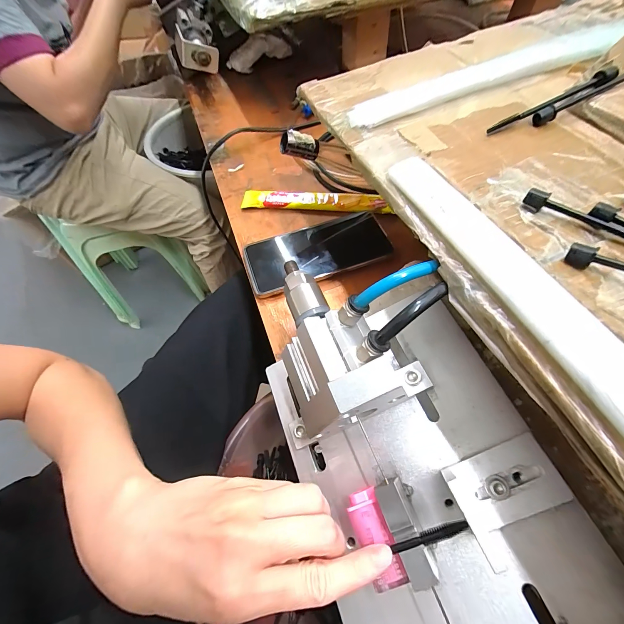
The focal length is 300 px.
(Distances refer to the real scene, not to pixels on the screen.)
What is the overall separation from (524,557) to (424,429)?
0.263 feet

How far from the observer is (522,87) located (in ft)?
0.850

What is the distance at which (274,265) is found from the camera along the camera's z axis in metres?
0.336

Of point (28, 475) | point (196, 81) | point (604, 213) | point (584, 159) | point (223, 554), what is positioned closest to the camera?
point (223, 554)

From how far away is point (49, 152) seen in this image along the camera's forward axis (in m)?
0.641

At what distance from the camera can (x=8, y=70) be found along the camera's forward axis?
1.561ft

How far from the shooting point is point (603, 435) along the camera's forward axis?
0.389 ft

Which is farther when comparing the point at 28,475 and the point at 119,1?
the point at 119,1

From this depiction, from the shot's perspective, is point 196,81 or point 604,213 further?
point 196,81

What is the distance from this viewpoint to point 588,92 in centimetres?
22.7

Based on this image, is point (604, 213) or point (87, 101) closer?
point (604, 213)

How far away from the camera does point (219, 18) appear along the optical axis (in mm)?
621

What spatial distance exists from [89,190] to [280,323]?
0.672 meters

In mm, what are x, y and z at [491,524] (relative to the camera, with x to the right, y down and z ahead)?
(105, 124, 177)

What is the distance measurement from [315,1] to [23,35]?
432 millimetres

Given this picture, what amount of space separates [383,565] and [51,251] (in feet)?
4.595

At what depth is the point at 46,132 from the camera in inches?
25.07

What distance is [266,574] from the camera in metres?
0.143

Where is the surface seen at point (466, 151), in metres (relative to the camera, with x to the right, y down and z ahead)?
(0.113, -0.118, 0.222)

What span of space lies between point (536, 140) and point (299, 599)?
32.2 cm

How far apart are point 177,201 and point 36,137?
275 millimetres

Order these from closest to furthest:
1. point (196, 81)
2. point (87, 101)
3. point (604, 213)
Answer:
point (604, 213) → point (87, 101) → point (196, 81)

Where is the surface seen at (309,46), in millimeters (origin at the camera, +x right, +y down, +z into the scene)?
(-5, -547, 625)
